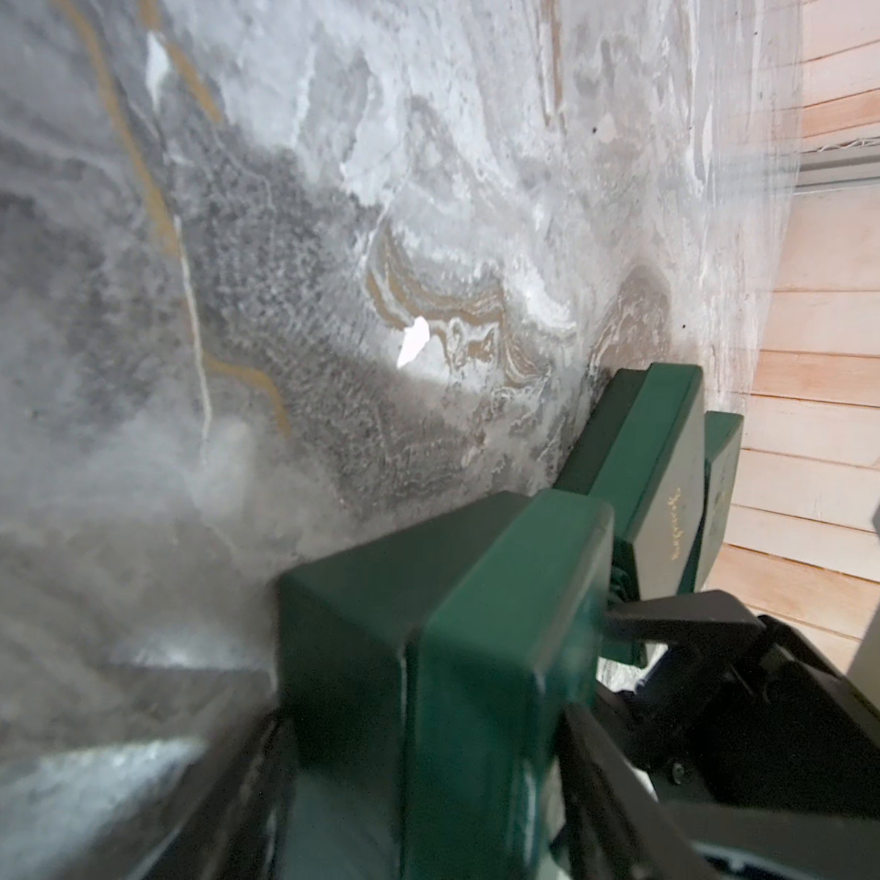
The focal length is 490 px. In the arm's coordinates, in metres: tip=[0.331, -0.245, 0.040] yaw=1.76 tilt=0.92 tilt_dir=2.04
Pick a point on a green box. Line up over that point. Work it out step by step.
Green box: at (466, 647)
Spot straight below the gripper: (426, 729)
Offset right in the picture ≈ -0.007 m, ignoring height (the point only appears right of the landing spot because of the viewpoint)
Offset up in the picture ≈ 0.027 m
Picture right, in the arm's axes = (cos(yaw), sin(yaw)) = (cos(1.76), sin(1.76)) = (-0.188, 0.982)
Picture up, in the arm's axes = (-sin(yaw), cos(yaw)) = (-0.982, -0.188)
Move = offset right × picture right + offset up × picture up = -0.007 × (-0.188, 0.982) + 0.027 × (-0.982, -0.188) = (-0.025, -0.012) m
New position = tip + move = (0.331, -0.245) + (-0.025, -0.012) = (0.306, -0.257) m
Length of the move = √((-0.025)² + (-0.012)²) = 0.028 m
Lined up before the move (within 0.02 m)? 0.028 ≥ 0.02, so no
